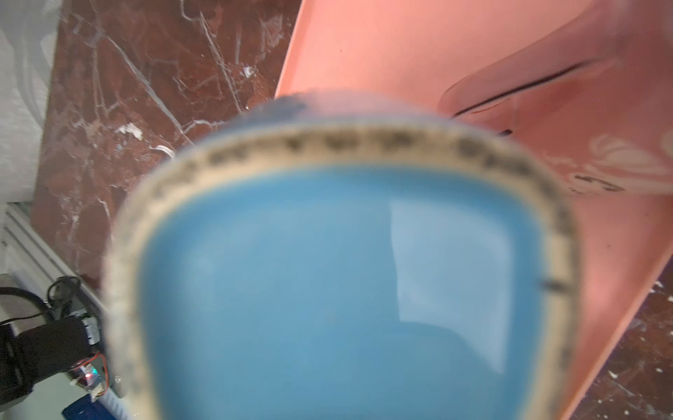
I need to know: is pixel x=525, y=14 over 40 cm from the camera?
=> no
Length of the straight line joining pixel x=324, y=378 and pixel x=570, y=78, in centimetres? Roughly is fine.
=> 12 cm
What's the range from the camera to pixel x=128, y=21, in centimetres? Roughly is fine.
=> 30 cm
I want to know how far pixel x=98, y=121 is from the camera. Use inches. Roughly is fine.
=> 13 in
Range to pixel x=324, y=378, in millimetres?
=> 70 mm
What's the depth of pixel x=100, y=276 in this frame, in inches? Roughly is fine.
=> 14 in
